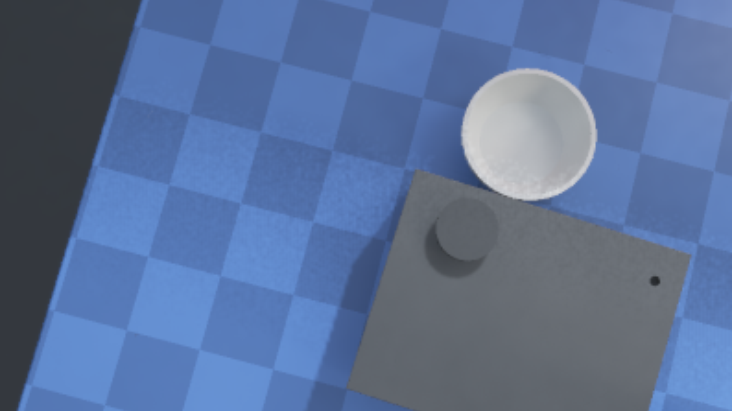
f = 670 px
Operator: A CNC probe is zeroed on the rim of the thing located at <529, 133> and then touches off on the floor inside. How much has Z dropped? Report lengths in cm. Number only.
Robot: 2.5
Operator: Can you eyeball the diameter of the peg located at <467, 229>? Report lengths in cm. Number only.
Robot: 3.7
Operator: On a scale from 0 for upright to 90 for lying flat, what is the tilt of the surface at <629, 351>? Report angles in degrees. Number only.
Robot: 90
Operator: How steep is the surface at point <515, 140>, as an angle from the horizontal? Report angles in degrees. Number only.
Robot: 0
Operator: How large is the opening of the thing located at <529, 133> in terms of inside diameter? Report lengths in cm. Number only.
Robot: 8.0
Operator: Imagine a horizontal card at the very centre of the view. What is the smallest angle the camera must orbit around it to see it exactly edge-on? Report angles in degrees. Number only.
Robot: 82
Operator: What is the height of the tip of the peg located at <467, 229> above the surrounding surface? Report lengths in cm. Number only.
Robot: 0.9
